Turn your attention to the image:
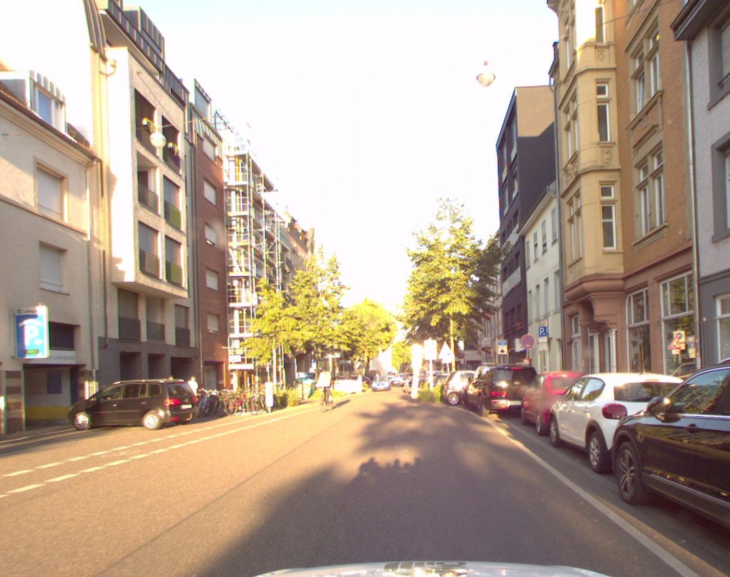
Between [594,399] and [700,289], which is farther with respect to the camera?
[700,289]

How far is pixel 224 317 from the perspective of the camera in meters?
35.1

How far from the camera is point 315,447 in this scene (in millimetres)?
10452

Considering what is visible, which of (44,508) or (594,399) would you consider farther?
(594,399)

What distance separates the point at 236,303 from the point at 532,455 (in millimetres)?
35494

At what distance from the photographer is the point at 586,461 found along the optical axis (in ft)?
25.3

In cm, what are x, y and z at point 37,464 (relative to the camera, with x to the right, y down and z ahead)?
(-674, 366, 1088)

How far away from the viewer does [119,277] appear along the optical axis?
2311 centimetres

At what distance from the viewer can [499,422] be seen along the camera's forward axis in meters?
14.2

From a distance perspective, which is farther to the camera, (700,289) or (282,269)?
(282,269)

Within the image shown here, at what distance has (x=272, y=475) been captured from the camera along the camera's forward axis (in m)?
7.54

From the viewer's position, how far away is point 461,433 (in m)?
11.8

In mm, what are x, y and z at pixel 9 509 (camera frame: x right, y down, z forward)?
(-4537, 2841, 6675)

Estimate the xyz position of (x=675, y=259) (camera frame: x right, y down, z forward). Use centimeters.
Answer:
(840, -76, 1309)

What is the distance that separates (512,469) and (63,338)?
19309 millimetres

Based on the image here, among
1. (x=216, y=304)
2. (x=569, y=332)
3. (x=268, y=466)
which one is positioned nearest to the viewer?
(x=268, y=466)

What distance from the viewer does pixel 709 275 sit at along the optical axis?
1134 centimetres

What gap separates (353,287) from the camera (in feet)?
128

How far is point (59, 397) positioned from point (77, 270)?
16.4ft

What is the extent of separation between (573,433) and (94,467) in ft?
29.5

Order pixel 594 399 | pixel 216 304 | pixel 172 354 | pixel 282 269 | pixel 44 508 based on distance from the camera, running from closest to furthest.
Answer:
pixel 44 508 → pixel 594 399 → pixel 172 354 → pixel 216 304 → pixel 282 269

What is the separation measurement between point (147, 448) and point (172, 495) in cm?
629

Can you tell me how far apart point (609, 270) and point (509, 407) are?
18.8ft
